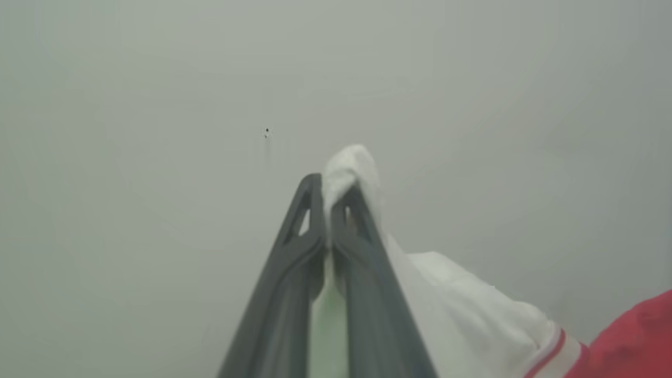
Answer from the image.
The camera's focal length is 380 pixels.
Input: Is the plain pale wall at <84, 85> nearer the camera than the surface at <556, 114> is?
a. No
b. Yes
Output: b
